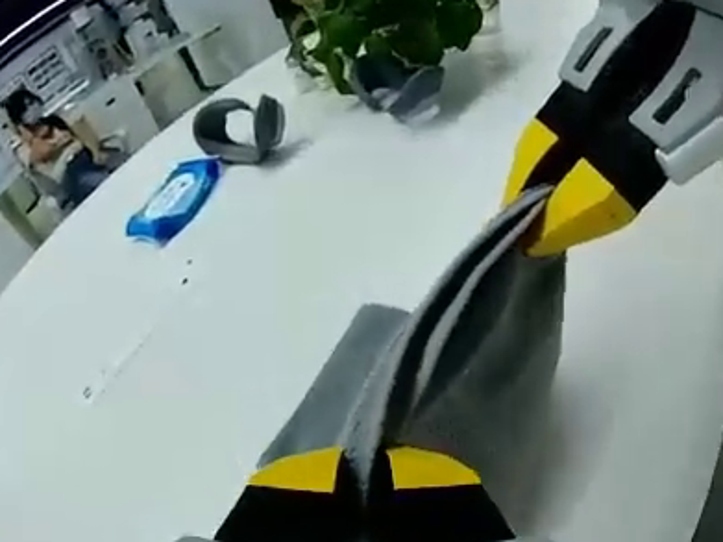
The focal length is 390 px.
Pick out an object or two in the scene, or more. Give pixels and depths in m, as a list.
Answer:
- leafy potted plant [389, 4]: 0.515 m
- blue packet [176, 198]: 0.572 m
- white counter [355, 245]: 0.429 m
- grey towel [494, 328]: 0.151 m

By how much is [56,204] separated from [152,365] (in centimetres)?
178.8

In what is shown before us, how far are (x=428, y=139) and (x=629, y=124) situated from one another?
1.468 ft

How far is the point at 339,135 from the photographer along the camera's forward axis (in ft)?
1.986

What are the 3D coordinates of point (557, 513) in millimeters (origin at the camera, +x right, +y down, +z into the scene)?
(134, 169, 208)

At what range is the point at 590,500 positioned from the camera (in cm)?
20.5

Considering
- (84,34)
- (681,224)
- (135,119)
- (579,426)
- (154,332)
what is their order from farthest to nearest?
1. (84,34)
2. (135,119)
3. (154,332)
4. (681,224)
5. (579,426)

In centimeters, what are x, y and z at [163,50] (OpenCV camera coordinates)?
(-154.7, -168.6, 240.1)

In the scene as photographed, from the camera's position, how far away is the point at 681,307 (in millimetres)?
271

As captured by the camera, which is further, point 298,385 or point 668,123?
point 298,385

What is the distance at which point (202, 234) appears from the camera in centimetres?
53.0

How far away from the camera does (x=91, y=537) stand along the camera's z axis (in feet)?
0.857

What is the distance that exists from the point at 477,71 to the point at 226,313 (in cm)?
61.8

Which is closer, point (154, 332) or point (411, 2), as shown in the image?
point (154, 332)

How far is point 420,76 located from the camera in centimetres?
50.9

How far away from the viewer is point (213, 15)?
264.2 cm

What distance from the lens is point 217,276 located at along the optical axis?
1.504 ft

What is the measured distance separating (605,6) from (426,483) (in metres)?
0.195
